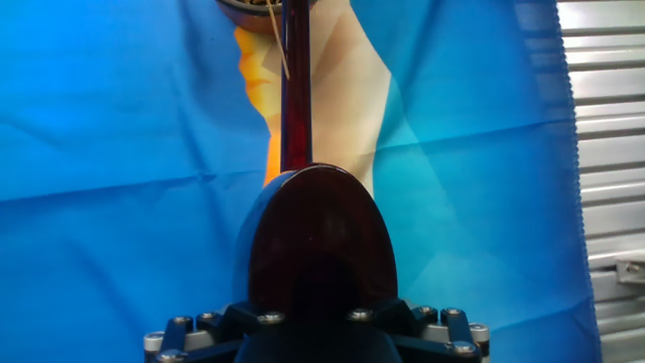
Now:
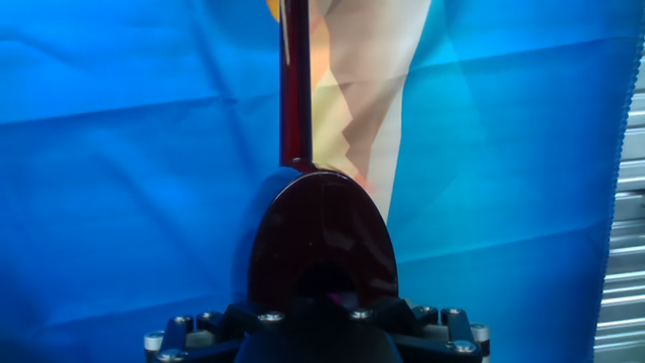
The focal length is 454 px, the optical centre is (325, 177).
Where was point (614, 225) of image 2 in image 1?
[597, 305]
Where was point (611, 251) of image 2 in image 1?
[601, 336]
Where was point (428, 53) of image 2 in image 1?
[392, 135]
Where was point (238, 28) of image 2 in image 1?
[220, 112]
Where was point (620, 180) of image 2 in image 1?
[590, 257]
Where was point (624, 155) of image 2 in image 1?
[587, 231]
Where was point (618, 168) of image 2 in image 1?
[585, 244]
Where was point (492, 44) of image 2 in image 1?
[447, 127]
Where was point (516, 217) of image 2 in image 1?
[499, 299]
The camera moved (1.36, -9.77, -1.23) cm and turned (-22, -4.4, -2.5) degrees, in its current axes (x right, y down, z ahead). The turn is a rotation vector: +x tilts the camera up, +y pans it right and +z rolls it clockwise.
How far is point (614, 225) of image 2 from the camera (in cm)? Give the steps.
In image 1: (597, 305)
Lens distortion: small
With the camera's turn undone = (597, 305) rotated by (22, 4.4, 2.5) degrees = (633, 142)
Parallax in y = 142 - 225 = -83 px
Pixels from centre = 142 - 177 = -35 px
Depth = (focal length * move down - pixels from centre * move ahead) / parallax = (454 * (-9.77) - (-35) * (-1.23)) / (-83) = (-4435.58 - 43.05) / (-83) = -4478.63 / (-83) = 54.0 cm
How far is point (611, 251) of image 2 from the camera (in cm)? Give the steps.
In image 1: (601, 336)
Lens distortion: small
With the camera's turn undone = (601, 336) rotated by (22, 4.4, 2.5) degrees = (629, 171)
Parallax in y = 171 - 251 = -80 px
Pixels from centre = 171 - 177 = -6 px
Depth = (focal length * move down - pixels from centre * move ahead) / parallax = (454 * (-9.77) - (-6) * (-1.23)) / (-80) = (-4435.58 - 7.38) / (-80) = -4442.96 / (-80) = 55.5 cm
